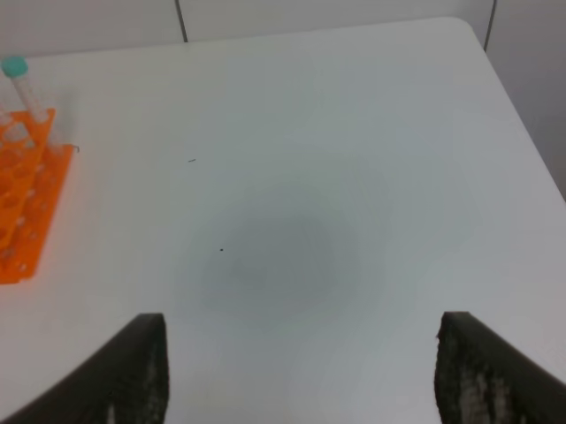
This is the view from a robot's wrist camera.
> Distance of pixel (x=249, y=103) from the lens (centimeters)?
Around 60.0 centimeters.
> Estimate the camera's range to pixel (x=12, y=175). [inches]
Around 18.7 inches.
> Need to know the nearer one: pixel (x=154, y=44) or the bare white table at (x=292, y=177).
The bare white table at (x=292, y=177).
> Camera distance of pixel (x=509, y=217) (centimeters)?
Around 47.5 centimeters.
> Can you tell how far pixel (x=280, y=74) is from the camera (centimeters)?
Around 63.4 centimeters.
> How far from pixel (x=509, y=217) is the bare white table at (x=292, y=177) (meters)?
Around 0.199 meters.
